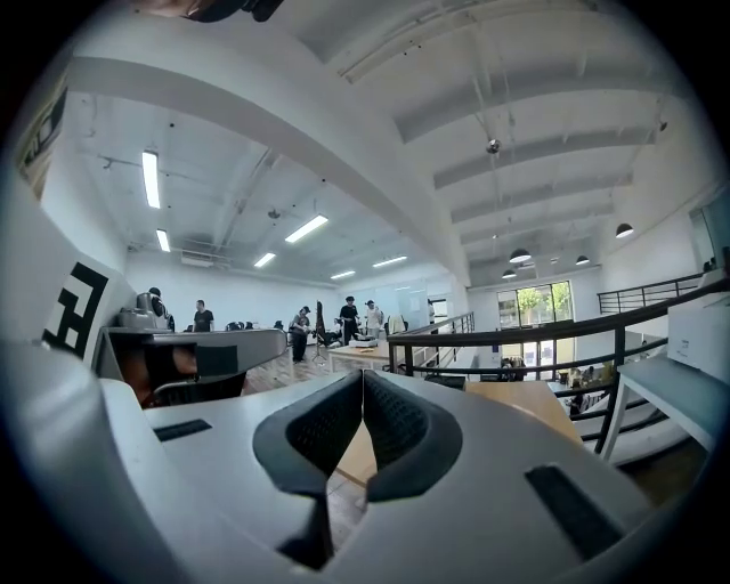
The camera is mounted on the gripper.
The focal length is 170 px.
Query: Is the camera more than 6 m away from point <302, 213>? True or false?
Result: false
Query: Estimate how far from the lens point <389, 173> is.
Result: 1.64 m
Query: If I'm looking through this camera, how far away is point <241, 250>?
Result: 5.36 m
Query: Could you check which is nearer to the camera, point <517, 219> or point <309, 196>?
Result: point <309, 196>
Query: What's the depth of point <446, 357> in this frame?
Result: 2.79 m
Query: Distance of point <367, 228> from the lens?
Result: 5.12 m
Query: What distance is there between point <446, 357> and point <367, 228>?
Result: 4.10 m
